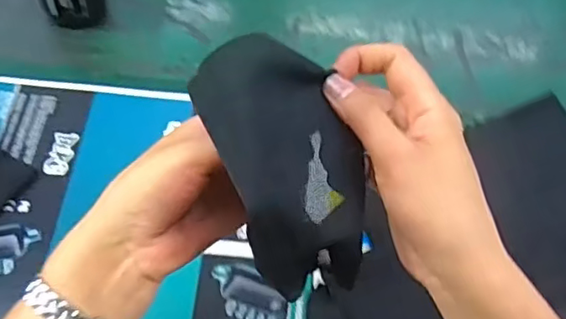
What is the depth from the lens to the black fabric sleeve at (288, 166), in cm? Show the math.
Opposite edges: (248, 34), (349, 289)
Actual size parallel to the image plane ≈ 15.0 cm
Size in the image = √((349 - 248)² + (289 - 34)²) = 274 px
Focal length ≈ 580 px
Depth = focal length × actual size / size in the image = 580 × 15.0 / 274 = 31.8 cm
